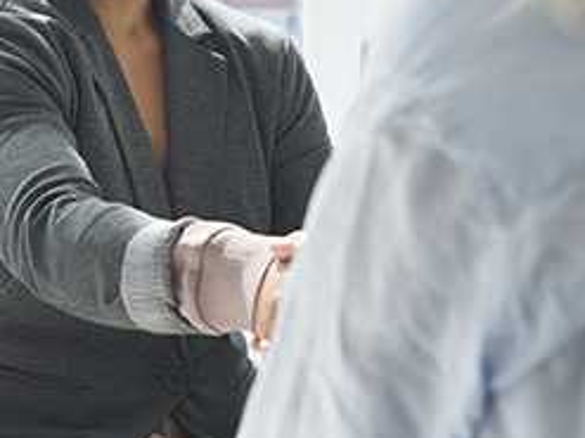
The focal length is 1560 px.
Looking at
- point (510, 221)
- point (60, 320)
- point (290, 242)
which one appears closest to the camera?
point (510, 221)

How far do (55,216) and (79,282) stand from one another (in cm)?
6

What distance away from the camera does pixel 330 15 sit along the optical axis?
271 cm

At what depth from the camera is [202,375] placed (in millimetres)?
1509

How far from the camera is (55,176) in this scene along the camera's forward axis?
4.02 ft

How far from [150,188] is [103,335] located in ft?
0.48

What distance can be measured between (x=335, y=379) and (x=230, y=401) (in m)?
0.84

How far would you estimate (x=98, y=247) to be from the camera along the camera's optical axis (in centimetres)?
113

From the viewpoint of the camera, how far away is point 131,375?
145cm

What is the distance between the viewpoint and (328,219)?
702 mm

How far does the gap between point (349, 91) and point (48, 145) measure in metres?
1.49

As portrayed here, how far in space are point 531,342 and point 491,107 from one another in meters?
0.10

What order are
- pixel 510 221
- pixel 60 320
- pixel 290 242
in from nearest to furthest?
pixel 510 221 < pixel 290 242 < pixel 60 320

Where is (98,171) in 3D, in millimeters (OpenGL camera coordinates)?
(-183, 45, -1462)

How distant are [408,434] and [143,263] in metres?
0.45

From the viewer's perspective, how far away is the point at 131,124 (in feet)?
4.91

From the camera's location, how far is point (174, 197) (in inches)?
59.9

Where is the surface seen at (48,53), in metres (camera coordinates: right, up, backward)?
(-0.23, 0.16, -1.45)

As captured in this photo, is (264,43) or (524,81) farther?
(264,43)

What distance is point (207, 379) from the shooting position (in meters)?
1.51

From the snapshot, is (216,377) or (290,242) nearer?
(290,242)

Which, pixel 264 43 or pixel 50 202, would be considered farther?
pixel 264 43

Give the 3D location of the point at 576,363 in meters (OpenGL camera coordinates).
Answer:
(0.11, -0.06, -0.64)
